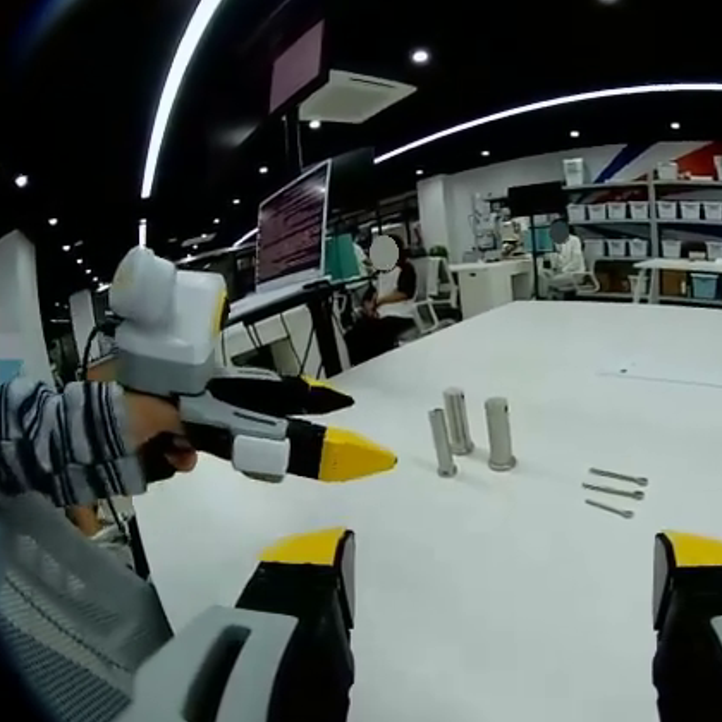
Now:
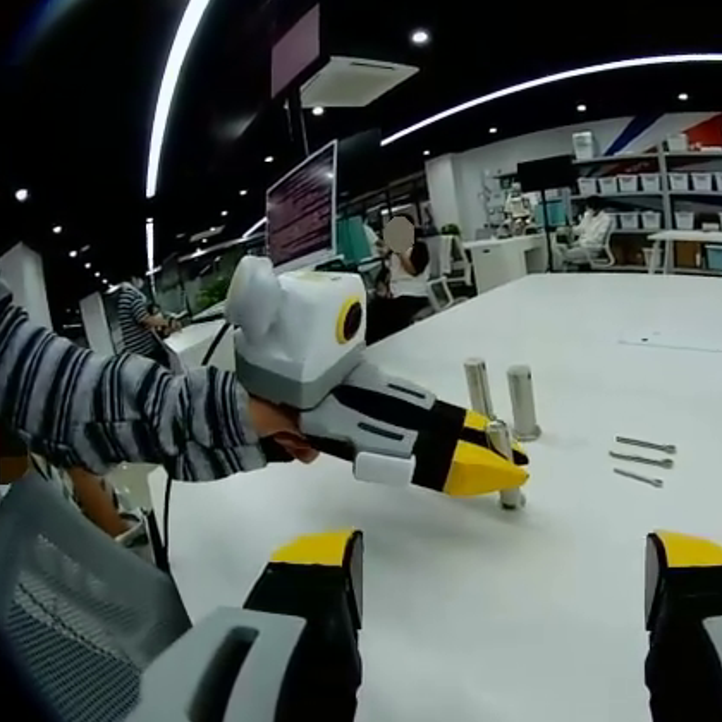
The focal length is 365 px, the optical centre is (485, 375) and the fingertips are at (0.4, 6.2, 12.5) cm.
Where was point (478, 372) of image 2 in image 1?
[457, 402]
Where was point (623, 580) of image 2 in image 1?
[594, 606]
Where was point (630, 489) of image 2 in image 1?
[601, 519]
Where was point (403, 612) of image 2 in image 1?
[391, 627]
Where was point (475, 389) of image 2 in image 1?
[453, 419]
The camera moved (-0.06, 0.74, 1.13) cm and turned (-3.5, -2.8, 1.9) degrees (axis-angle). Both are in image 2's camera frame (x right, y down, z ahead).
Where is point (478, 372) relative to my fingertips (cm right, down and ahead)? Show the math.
In image 1: (457, 402)
Lens distortion: small
With the camera's turn undone = (457, 402) rotated by (3.5, 2.8, -1.9) degrees = (475, 380)
Shift in y = 380 - 372 = 8 px, too small to triangulate
Estimated depth ≈ 33.3 cm
Right of the camera = (x - centre x) · depth / focal length = (478 - 485) · 33.3 / 365 = -0.6 cm
Down from the camera = (y - centre y) · depth / focal length = (372 - 375) · 33.3 / 365 = -0.3 cm
From the fingertips = (right, down, depth) - fingertips = (-0.6, -0.3, 33.3) - (0.4, 6.2, 12.5) = (-1.0, -6.5, 20.8) cm
Between the fingers? no
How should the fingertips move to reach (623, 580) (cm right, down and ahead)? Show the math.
In image 1: (594, 606)
Lens distortion: too large to triangulate
Estimated depth ≈ 17.0 cm
Right of the camera ≈ 7.7 cm
Down from the camera ≈ 11.5 cm
From the fingertips = (right, down, depth) - fingertips = (7.7, 11.5, 17.0) - (0.4, 6.2, 12.5) = (7.3, 5.3, 4.5) cm
Between the fingers? no
